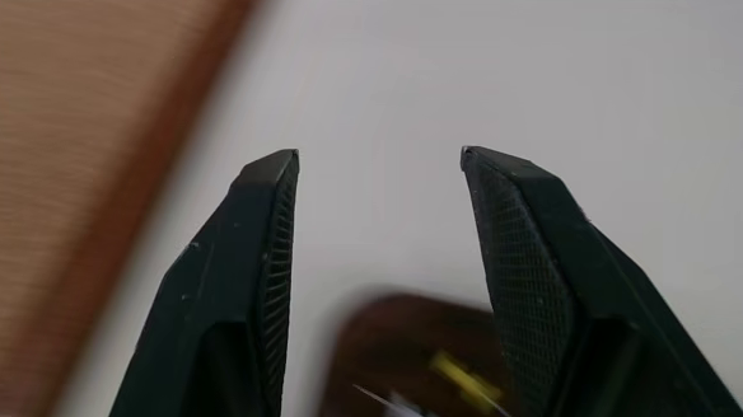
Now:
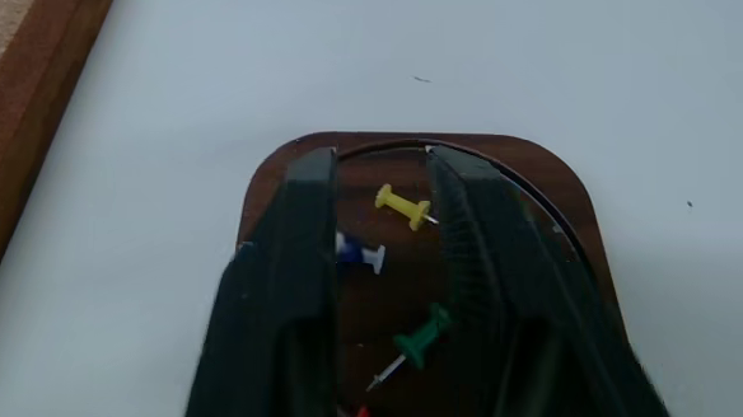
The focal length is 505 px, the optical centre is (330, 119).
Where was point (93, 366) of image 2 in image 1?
out of view
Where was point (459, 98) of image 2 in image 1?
hidden
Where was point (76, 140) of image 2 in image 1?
[171, 242]
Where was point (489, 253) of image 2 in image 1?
on the gripper
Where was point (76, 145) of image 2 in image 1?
[170, 247]
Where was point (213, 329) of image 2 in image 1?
on the gripper
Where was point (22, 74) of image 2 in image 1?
[135, 175]
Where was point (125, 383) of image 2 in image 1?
out of view
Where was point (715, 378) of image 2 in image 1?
out of view
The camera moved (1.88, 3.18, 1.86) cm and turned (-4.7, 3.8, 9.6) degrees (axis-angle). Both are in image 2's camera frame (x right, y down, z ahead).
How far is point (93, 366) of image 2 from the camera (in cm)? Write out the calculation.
Match in image 1: out of view, so can't triangulate
Depth ~ 11.8 cm
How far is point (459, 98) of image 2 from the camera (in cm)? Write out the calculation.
Match in image 1: hidden, so can't triangulate
Depth ~ 16.3 cm
